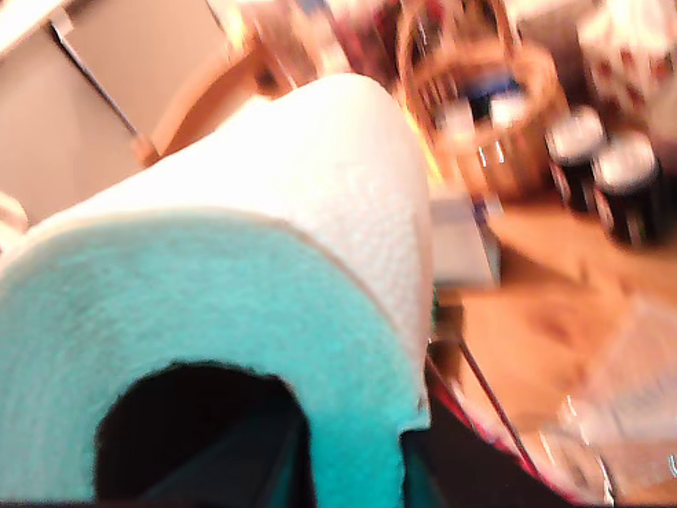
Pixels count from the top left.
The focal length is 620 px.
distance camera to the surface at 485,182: 77 centimeters.
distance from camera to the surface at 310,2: 103 centimeters.
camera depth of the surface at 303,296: 10 centimeters.
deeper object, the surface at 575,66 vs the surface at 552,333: The surface at 575,66.
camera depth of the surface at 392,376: 10 centimeters.
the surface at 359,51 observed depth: 104 centimeters.
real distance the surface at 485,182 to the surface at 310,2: 48 centimeters.
